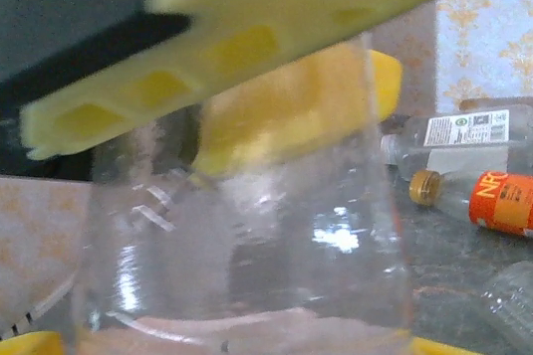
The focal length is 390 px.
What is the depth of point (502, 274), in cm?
31.3
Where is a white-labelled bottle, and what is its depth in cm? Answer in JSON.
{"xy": [463, 128], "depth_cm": 46.7}
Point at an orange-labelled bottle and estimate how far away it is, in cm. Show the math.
Position in the image: (498, 199)
Endpoints: (469, 221), (476, 172)
Size in pixels = √((476 − 469)² + (221 − 172)²) = 49 px
True size ≈ 5.1 cm
Depth = focal length × true size / size in pixels = 390 × 5.1 / 49 = 40.6 cm
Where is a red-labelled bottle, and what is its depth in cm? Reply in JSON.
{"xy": [245, 267], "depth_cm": 6.7}
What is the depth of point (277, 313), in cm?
6.4
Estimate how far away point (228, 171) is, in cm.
7.1
